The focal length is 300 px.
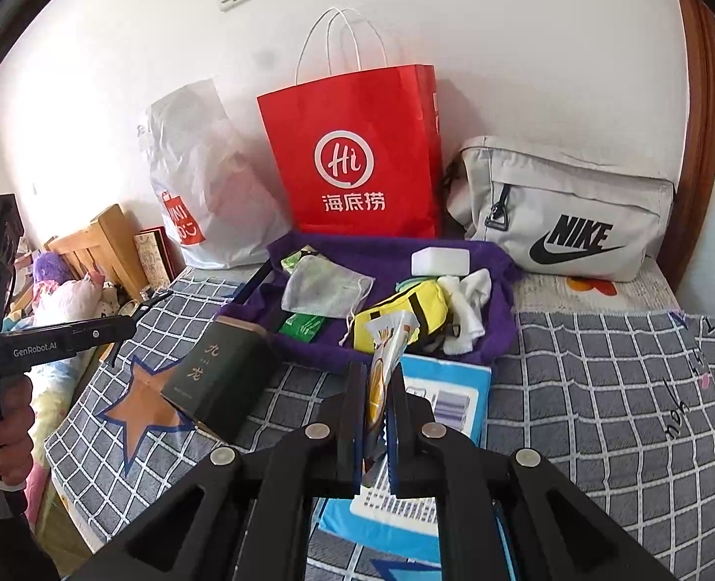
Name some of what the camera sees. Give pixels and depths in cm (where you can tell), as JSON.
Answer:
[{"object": "dark green box", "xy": [220, 378], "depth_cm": 26.2}, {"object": "purple cloth", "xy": [492, 323], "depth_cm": 28.7}, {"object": "mesh pouch", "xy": [326, 286]}, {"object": "grey Nike pouch", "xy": [566, 215], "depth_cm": 30.7}, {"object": "yellow mini bag", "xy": [409, 304]}, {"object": "red paper bag", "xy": [358, 155], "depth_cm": 37.4}]

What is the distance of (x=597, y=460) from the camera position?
17.1 centimetres

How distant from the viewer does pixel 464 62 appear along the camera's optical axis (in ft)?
1.11

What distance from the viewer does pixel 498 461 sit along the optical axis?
2.48 inches

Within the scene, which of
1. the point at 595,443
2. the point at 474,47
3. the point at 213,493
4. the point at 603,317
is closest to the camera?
the point at 213,493

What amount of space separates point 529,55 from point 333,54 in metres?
0.31

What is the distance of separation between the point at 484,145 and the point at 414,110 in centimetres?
9.8

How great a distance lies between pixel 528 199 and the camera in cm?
32.7

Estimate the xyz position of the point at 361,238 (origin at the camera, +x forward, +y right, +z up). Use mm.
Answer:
(449, 6, 77)

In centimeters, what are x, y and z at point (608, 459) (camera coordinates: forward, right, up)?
(16.9, 22.0, -15.1)

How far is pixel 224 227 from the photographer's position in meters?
0.44

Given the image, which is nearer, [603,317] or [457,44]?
[603,317]

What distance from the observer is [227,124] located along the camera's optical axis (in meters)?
0.39

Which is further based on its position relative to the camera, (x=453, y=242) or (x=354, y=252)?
(x=354, y=252)

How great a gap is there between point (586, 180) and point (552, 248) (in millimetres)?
105

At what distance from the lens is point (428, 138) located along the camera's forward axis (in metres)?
0.35

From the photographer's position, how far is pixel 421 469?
6.5 cm

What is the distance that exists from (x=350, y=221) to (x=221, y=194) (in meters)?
0.20
